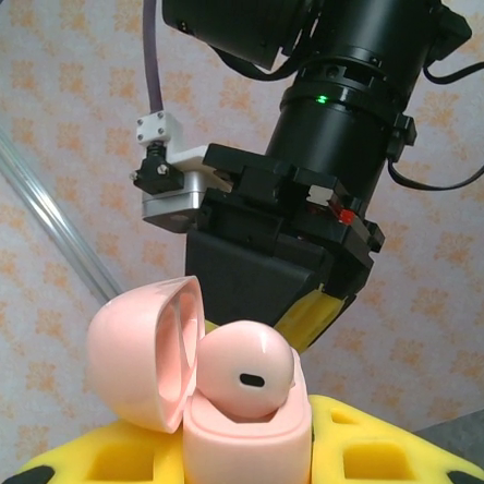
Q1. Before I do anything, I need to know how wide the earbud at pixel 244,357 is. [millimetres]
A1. 15 mm

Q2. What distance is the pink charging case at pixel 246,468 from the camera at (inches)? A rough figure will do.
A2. 2 in

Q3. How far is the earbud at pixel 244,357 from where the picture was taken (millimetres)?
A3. 64 mm

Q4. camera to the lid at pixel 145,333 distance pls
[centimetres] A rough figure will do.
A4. 6 cm

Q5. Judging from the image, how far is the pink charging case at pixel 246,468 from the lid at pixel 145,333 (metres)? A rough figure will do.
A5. 0.02 m

